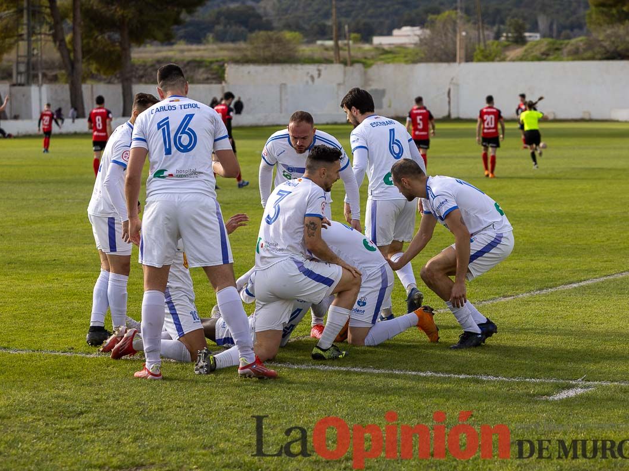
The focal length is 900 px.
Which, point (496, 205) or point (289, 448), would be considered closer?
point (289, 448)

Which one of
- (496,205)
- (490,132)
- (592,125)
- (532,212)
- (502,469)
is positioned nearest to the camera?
(502,469)

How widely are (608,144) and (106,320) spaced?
29.5 metres

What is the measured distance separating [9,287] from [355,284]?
14.4ft

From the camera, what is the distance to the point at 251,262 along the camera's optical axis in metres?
10.8

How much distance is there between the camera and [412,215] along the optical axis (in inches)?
335

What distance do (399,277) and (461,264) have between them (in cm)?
185

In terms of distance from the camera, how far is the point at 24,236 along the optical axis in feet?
42.7

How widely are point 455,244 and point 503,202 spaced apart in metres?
10.3

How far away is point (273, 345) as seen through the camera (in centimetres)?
641

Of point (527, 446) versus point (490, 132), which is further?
point (490, 132)

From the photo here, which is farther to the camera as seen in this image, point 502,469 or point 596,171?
point 596,171

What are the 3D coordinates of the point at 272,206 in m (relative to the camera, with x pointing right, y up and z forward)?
(-0.31, 0.21, 6.52)

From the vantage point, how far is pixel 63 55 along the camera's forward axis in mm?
53601

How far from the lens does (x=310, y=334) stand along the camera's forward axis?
7.31 meters

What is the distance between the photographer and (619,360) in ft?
20.8

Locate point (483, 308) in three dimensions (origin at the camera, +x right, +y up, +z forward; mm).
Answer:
(1541, -668, 8206)

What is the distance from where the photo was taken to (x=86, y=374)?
601 centimetres

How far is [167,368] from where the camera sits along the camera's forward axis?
6.23m

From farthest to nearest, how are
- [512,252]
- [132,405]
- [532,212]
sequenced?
[532,212] → [512,252] → [132,405]

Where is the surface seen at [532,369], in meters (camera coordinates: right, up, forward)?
(1.47, -0.91, 6.10)

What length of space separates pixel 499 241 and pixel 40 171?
65.3ft

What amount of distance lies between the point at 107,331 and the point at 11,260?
4.44 m
